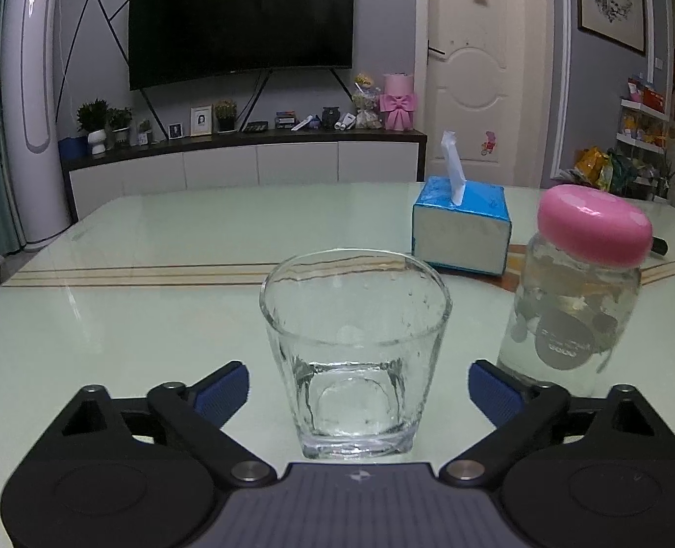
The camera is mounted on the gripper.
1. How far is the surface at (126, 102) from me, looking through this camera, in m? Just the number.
1.713
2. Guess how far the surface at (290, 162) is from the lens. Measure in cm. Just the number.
163.3
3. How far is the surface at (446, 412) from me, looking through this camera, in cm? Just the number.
17.7
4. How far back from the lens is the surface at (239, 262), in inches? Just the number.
13.6
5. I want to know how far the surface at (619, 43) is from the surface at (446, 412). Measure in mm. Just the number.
3410
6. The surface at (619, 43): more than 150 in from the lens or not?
No
